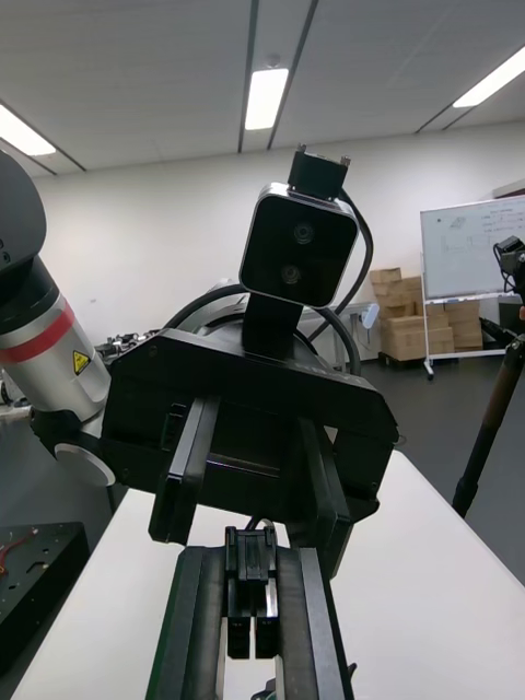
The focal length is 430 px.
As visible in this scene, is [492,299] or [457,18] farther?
[492,299]

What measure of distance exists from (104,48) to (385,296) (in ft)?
11.021

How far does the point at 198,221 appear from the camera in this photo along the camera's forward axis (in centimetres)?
476.8

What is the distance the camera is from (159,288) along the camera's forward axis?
188.78 inches

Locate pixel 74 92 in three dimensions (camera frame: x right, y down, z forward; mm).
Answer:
(-1305, -1863, 3058)

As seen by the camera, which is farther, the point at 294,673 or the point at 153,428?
the point at 153,428

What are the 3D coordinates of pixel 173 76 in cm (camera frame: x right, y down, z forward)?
(-58.7, -194.6, 300.9)

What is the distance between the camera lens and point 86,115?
3436 mm

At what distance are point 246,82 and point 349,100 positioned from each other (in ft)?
3.459

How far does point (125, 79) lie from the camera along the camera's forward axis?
297.9 cm

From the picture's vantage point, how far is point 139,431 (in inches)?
6.95

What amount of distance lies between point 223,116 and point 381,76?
134.7cm

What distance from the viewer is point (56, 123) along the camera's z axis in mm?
3495

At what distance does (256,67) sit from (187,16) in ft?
2.470

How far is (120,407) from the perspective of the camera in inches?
6.88

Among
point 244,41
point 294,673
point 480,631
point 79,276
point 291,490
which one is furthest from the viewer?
point 79,276

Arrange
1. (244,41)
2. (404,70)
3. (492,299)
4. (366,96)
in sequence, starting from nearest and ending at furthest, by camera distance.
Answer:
(244,41) < (404,70) < (366,96) < (492,299)

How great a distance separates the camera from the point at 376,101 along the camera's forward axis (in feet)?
12.682

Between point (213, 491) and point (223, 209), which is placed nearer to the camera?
point (213, 491)

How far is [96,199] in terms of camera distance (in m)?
4.722

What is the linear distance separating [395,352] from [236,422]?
458.1 cm

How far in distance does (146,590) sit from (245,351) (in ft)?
2.320

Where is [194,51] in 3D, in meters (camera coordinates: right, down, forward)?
(-0.403, -1.939, 2.755)
